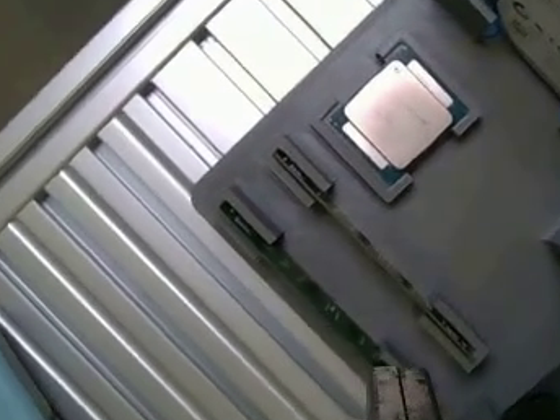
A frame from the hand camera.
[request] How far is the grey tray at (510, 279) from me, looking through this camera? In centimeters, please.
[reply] 31.4 centimeters.
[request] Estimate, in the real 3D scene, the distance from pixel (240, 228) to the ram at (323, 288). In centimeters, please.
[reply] 5.5 centimeters.
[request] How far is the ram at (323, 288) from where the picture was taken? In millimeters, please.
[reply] 327 millimeters.
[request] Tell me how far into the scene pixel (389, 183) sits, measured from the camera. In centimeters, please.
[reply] 31.0 centimeters.
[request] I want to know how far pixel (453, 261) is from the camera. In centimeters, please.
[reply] 31.7 centimeters.
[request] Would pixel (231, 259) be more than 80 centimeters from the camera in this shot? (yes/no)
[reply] No.
